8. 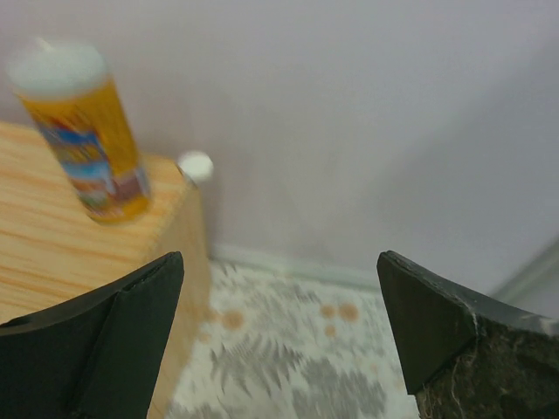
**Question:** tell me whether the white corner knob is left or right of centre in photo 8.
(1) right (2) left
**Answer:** 2

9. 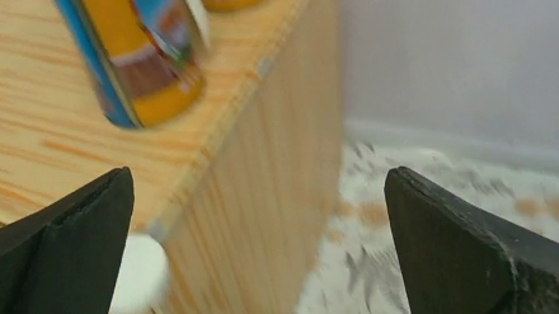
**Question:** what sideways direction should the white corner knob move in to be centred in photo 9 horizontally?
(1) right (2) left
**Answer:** 1

